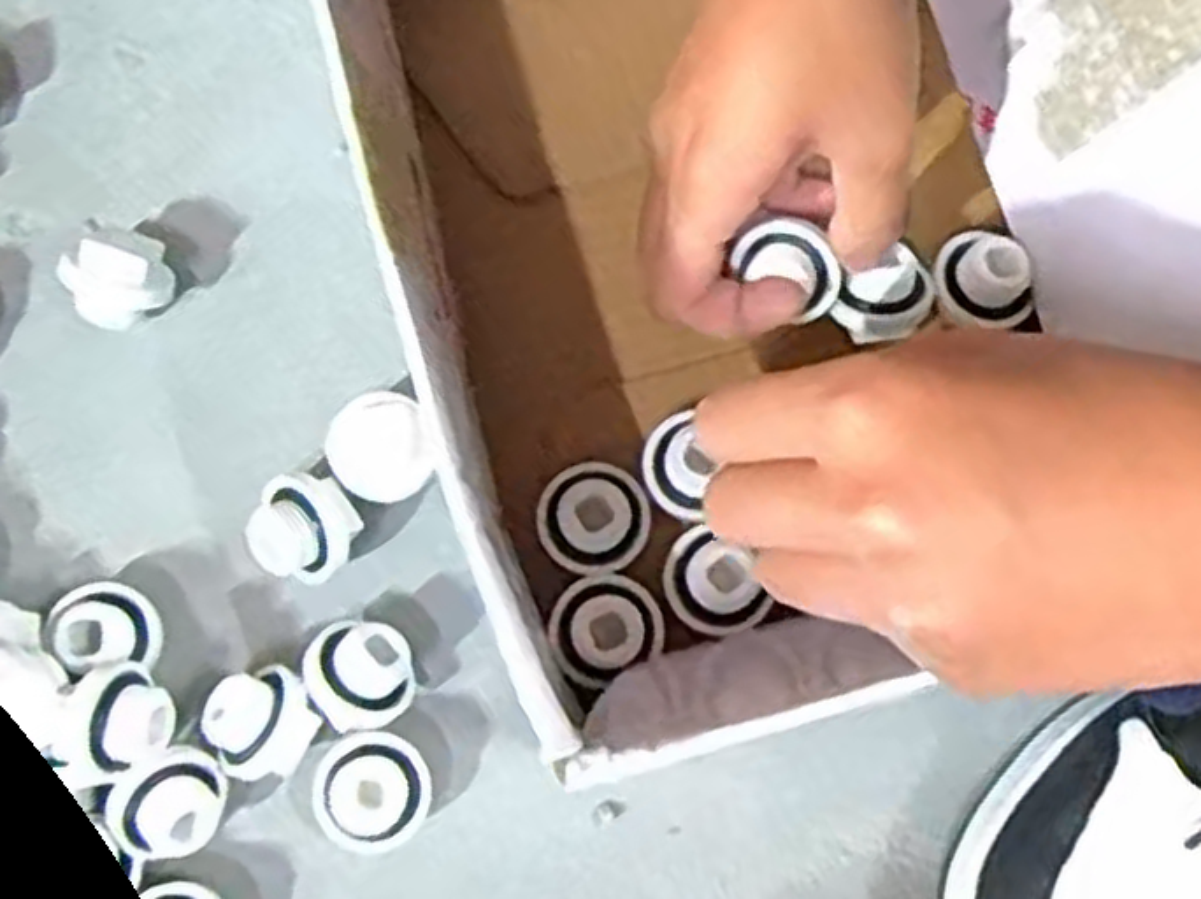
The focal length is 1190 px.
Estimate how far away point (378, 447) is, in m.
0.354
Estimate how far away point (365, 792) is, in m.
0.337
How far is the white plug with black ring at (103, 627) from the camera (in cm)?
35.1
